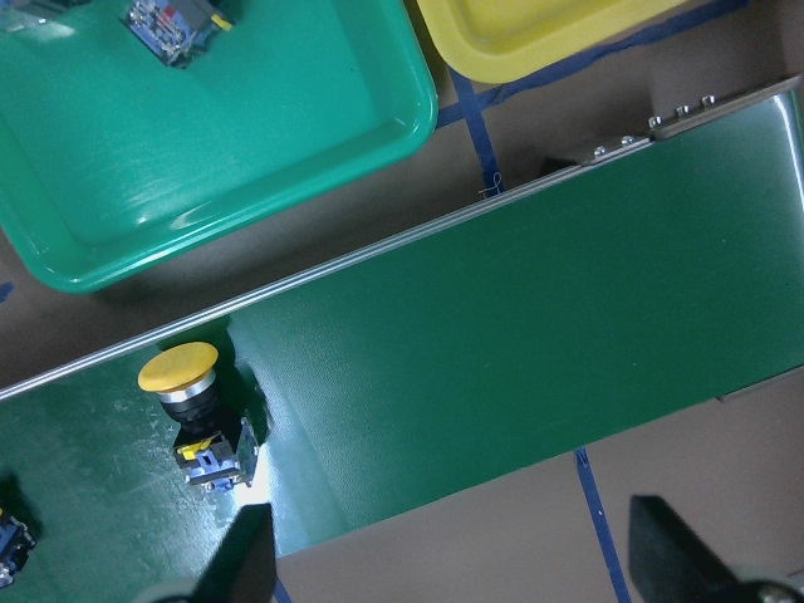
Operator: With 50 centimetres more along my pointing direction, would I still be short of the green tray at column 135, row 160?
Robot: nope
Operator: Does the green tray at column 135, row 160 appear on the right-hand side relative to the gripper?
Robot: nope
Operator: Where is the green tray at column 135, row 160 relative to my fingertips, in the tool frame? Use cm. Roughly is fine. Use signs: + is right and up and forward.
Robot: [-17, 12, 19]
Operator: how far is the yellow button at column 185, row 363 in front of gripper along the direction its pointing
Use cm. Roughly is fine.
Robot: 13
